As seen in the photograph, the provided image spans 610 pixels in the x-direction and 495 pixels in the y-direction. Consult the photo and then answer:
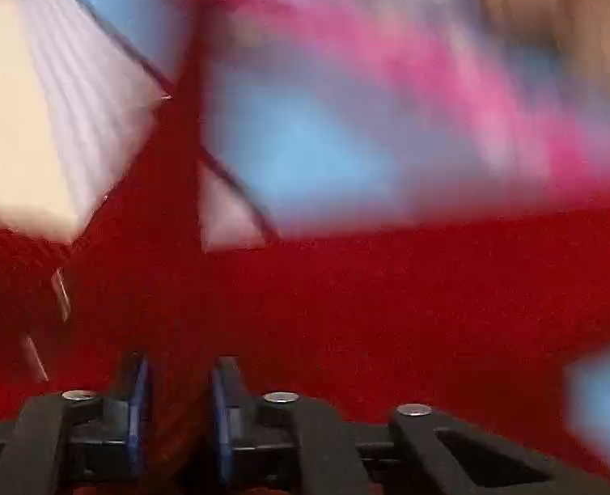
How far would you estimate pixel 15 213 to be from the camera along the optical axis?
378mm

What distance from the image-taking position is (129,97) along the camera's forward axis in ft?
1.82

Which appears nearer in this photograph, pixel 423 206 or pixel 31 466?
pixel 31 466

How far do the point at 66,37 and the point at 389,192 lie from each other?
570mm

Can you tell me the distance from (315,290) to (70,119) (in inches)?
14.15

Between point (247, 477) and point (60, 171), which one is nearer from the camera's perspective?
point (247, 477)

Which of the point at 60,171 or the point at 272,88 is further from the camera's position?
the point at 272,88

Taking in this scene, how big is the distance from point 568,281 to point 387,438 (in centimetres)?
24.3

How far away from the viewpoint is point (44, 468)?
68 millimetres

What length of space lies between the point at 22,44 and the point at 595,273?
75.5 centimetres

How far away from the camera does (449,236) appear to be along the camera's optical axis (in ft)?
0.98

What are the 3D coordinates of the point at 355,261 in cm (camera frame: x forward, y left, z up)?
(28.1, -2.4, -0.7)

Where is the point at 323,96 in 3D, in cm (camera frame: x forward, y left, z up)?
(56.5, -2.0, 14.2)

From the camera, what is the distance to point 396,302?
0.840 ft

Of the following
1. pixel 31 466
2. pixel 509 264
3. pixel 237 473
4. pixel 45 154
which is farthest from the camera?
pixel 45 154

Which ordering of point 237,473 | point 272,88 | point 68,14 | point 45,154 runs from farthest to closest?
point 68,14 → point 272,88 → point 45,154 → point 237,473

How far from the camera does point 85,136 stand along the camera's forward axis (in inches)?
18.95

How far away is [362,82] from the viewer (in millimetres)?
600

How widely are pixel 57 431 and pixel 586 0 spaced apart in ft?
2.11

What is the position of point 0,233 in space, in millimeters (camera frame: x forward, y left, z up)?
(252, 138, 6)

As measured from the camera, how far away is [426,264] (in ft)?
0.92

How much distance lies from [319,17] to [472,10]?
0.27m

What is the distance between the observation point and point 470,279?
0.910 ft
